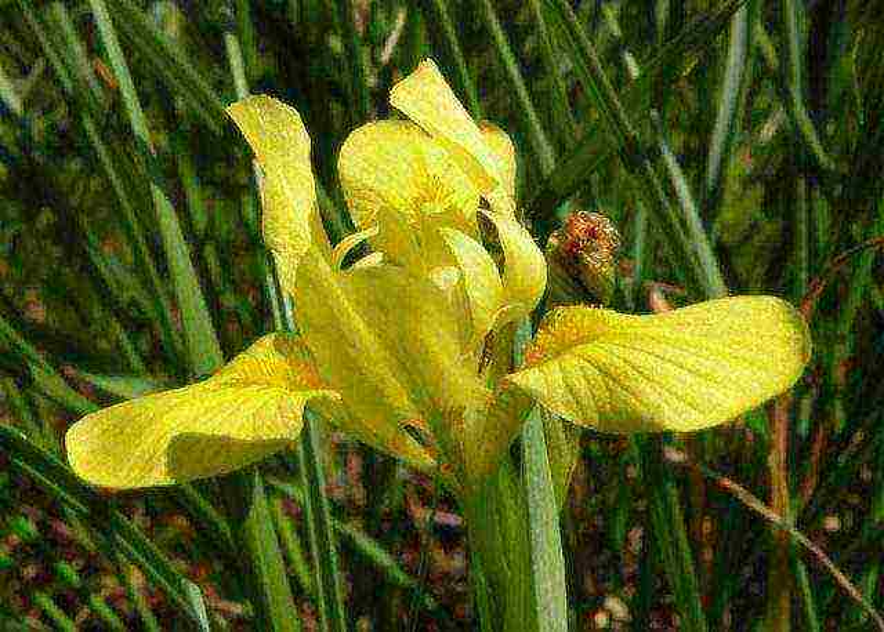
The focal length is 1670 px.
1. Can you estimate how long the yellow iris flower at x=431, y=320 is?
8.1 cm
2. To pick up the dried seed pod at x=583, y=260, how wide is it across?
1.1 cm
3. The yellow petal at x=665, y=363 and the dried seed pod at x=583, y=260: which one is nearer to the camera?
The yellow petal
4. Range to the yellow iris flower at x=431, y=320?
17.7 cm
5. Compute the norm of the vector from the dried seed pod at x=583, y=260 to the yellow iris flower at x=431, y=320.
3.1 cm
